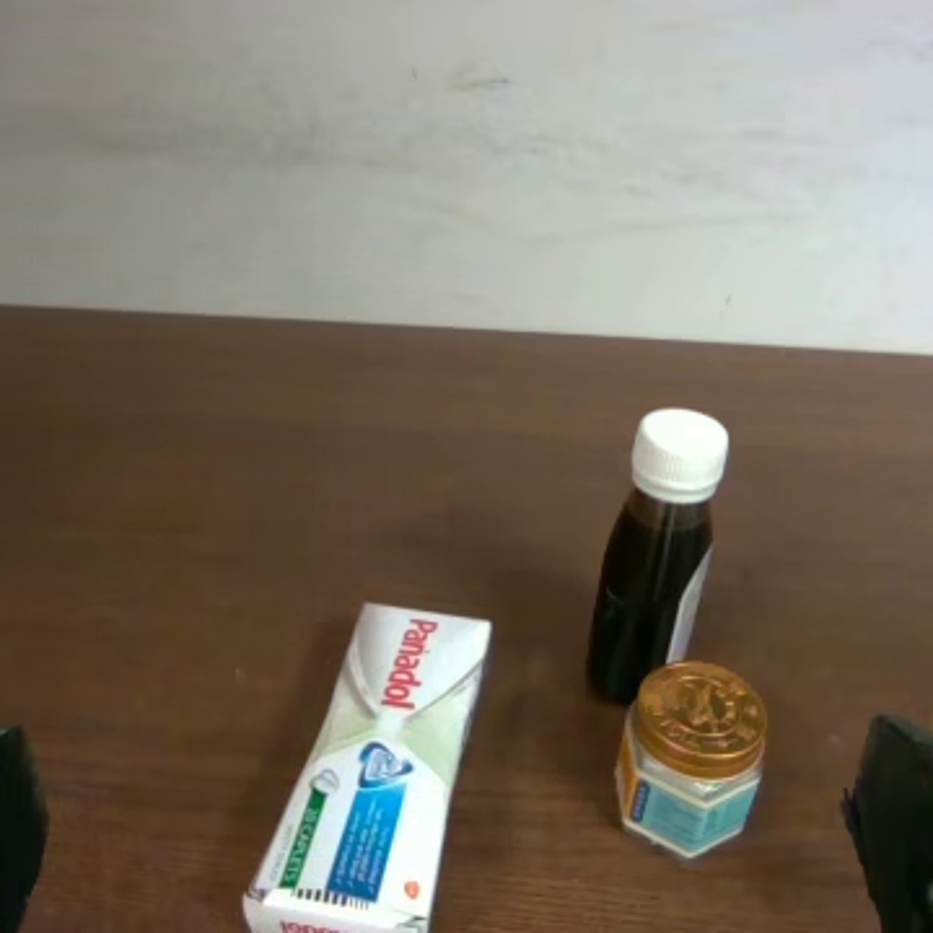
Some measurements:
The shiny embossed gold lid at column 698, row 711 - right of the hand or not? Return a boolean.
true
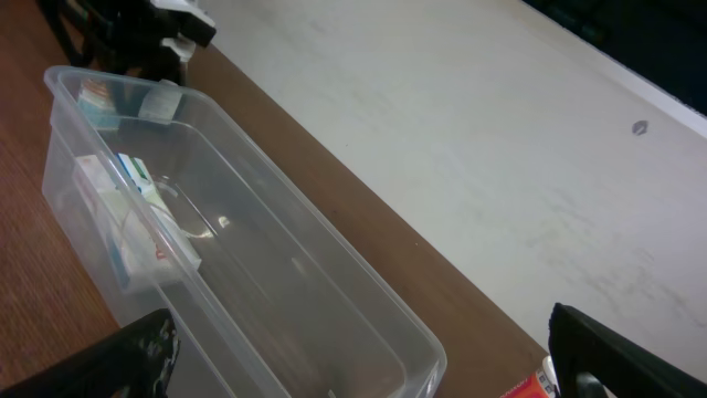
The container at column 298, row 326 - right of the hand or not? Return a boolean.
false
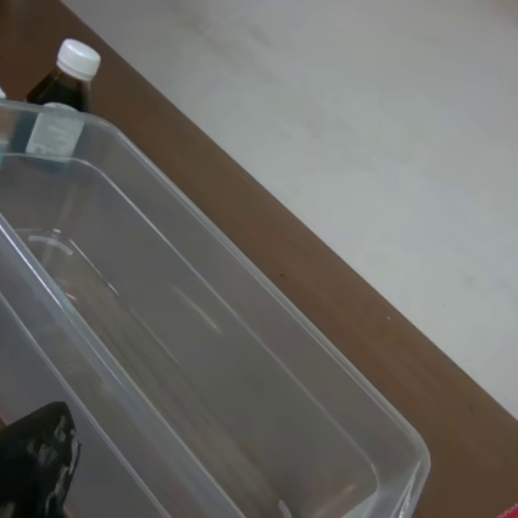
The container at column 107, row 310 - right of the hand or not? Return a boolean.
false
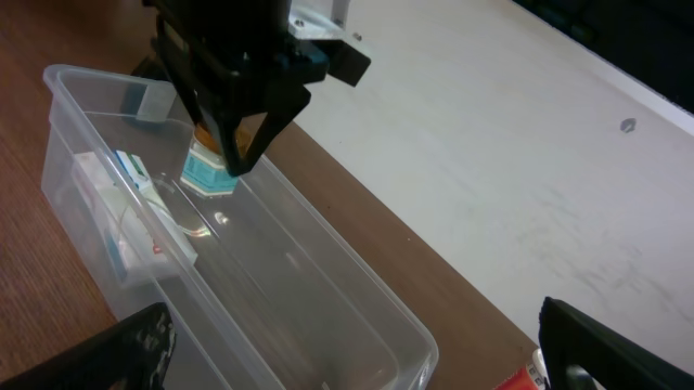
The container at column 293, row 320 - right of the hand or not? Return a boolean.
false
